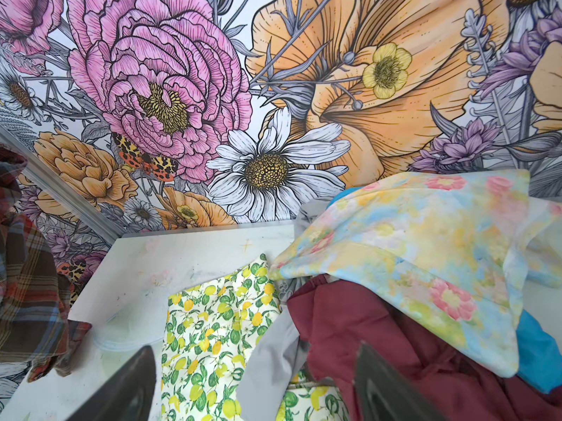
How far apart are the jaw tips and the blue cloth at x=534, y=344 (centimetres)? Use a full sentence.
The separation between the fingertips and the blue cloth at x=534, y=344 measures 32.8 centimetres.

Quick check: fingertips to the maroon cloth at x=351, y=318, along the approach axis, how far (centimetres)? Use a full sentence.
Depth-wise, along the approach, the maroon cloth at x=351, y=318 lies in front of the fingers by 13.1 centimetres.

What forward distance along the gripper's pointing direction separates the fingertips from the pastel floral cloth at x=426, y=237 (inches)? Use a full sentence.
To be level with the pastel floral cloth at x=426, y=237, the gripper must still advance 7.1 inches.

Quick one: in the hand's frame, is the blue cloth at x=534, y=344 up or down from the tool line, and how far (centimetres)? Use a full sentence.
The up/down offset of the blue cloth at x=534, y=344 from the tool axis, in the gripper's own frame, is 12.3 centimetres down.

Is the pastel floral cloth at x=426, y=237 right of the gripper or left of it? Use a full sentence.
With respect to the fingers, the pastel floral cloth at x=426, y=237 is located on the right.

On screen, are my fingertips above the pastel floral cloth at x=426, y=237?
No.

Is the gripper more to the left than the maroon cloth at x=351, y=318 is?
yes

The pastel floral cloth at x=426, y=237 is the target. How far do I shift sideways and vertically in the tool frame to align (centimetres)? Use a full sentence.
In the gripper's own frame, pointing the fingers straight at the pastel floral cloth at x=426, y=237 calls for a shift of 20.9 centimetres right and 5.4 centimetres down.

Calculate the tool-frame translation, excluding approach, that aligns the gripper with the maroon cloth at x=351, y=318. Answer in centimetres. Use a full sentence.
The alignment correction needed for the maroon cloth at x=351, y=318 in the tool frame is 11.2 centimetres right and 12.4 centimetres down.

